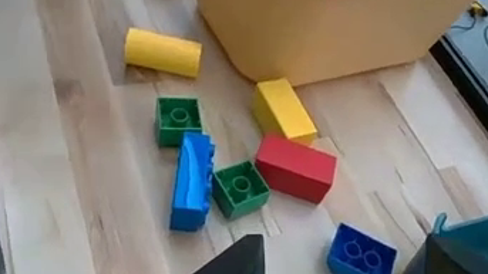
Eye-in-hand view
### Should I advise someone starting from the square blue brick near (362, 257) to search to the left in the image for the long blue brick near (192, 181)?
yes

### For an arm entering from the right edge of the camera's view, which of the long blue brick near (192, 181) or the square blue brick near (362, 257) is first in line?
the square blue brick

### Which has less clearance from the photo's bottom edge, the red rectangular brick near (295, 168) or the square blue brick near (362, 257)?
the square blue brick

